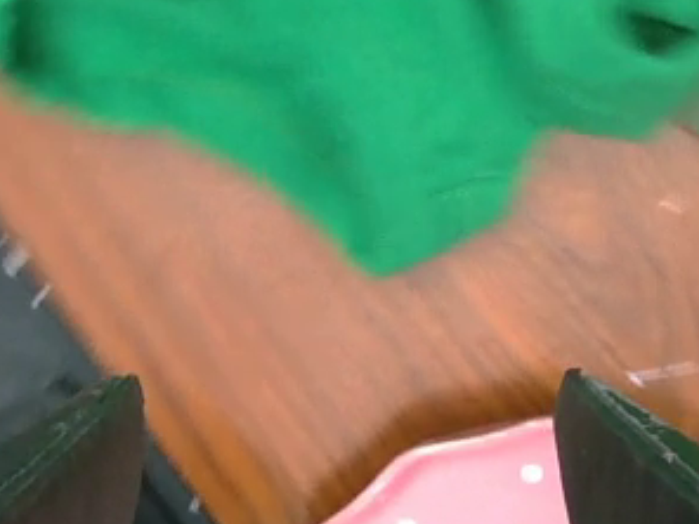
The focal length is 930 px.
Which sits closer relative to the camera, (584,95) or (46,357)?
(584,95)

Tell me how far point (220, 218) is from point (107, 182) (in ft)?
0.134

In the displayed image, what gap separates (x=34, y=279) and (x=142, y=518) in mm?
99

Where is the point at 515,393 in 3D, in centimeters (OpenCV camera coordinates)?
(6.0, 4.7, 33.5)

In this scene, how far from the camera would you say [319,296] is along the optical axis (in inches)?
12.96

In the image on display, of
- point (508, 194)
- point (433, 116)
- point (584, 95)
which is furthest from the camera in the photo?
point (508, 194)

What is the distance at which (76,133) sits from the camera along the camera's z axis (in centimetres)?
31.8

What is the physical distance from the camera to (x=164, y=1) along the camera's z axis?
0.279 m

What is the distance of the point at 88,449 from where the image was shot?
0.116 meters

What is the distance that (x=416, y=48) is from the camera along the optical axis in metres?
0.266

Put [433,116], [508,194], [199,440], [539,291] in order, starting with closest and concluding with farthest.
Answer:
[433,116] < [508,194] < [539,291] < [199,440]

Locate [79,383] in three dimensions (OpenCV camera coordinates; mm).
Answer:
(-100, 45, 344)

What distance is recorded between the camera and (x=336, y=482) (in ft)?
1.150

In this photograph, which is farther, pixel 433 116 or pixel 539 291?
pixel 539 291

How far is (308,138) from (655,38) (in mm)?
106

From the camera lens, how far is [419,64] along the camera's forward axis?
0.871 feet

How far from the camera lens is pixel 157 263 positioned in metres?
0.330

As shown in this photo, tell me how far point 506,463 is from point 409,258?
92 millimetres

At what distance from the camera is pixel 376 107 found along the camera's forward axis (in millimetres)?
268

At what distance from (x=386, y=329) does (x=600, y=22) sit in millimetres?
138

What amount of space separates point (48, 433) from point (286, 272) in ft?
0.706

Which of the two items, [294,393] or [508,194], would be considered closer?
[508,194]

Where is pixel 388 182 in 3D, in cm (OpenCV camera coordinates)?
(1.1, -2.3, 27.3)
